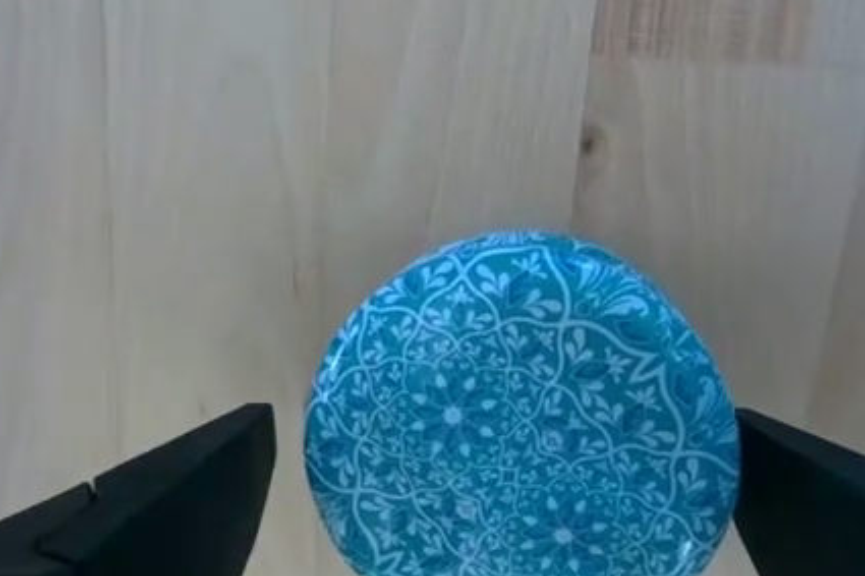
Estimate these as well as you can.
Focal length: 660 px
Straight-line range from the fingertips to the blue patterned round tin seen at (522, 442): 0.6 inches.
